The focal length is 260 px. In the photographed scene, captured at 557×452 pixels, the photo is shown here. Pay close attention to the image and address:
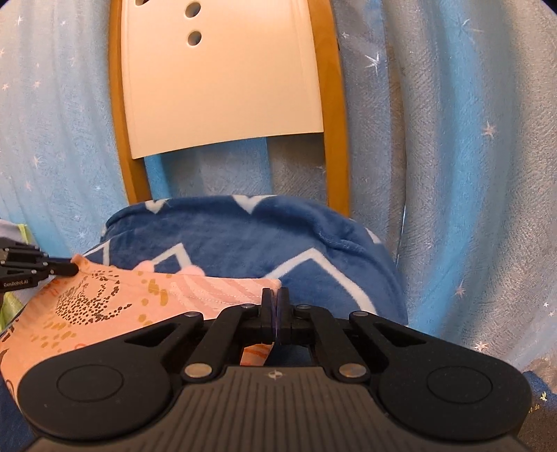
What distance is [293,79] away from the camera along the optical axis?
0.273 metres

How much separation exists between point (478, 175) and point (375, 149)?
13.9 cm

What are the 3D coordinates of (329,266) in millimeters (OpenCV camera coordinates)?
(46, 27, 234)

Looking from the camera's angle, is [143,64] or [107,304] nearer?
[107,304]

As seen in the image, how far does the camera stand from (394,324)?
8.1 centimetres

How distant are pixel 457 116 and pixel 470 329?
259 mm

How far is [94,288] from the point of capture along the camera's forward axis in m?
0.213

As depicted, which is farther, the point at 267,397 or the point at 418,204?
the point at 418,204

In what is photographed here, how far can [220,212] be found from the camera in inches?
12.81

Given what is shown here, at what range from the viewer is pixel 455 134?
0.228m

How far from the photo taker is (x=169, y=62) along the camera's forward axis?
11.95 inches

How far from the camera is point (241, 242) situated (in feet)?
0.922

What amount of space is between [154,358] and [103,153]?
0.473 meters

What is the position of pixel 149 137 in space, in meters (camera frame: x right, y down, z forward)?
(-0.209, -0.160, 0.364)

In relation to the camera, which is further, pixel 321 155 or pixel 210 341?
pixel 321 155

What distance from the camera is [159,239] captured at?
31.2 centimetres

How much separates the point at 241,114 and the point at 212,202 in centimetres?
12.3
